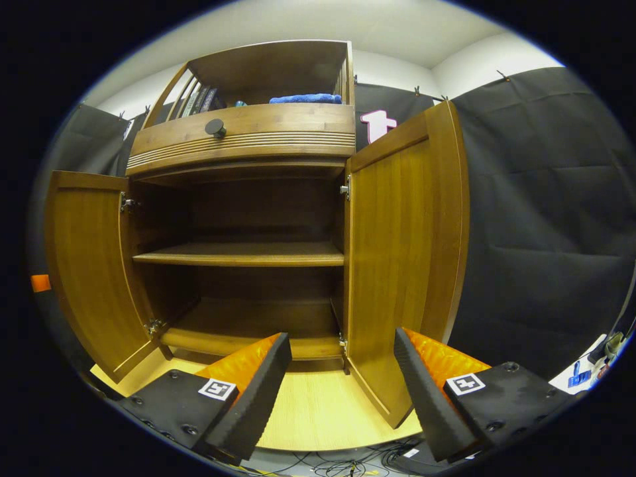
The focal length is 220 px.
Question: Camera-to-blue cloth at (306, 99) range in millimeters?
Answer: 417 mm

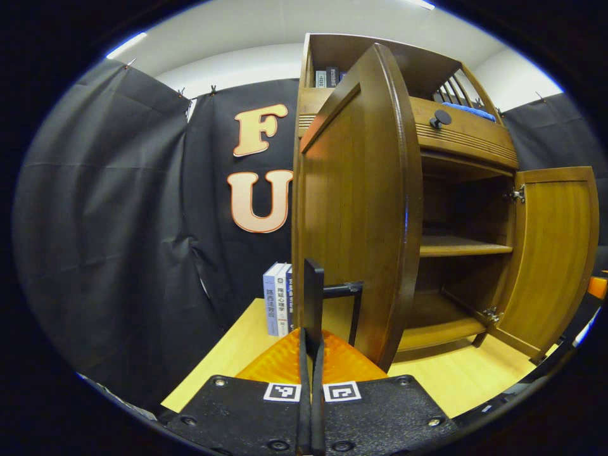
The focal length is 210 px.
Question: Camera-to-point (185, 270) range in millimeters?
Answer: 630 mm

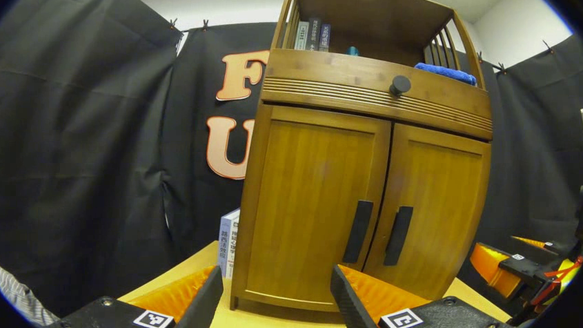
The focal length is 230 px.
Question: Camera-to-point (214, 233) range in millimeters?
Answer: 1060 mm

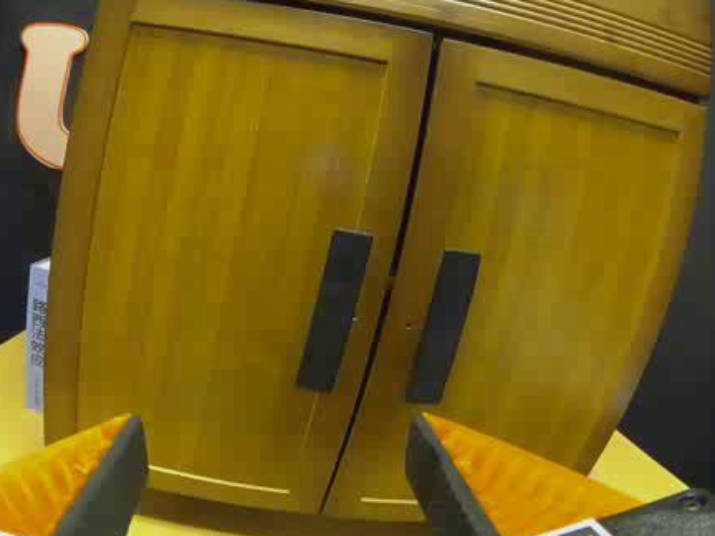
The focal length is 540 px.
Question: Camera-to-shoe cabinet at (384, 224) range in millimeters?
Answer: 419 mm

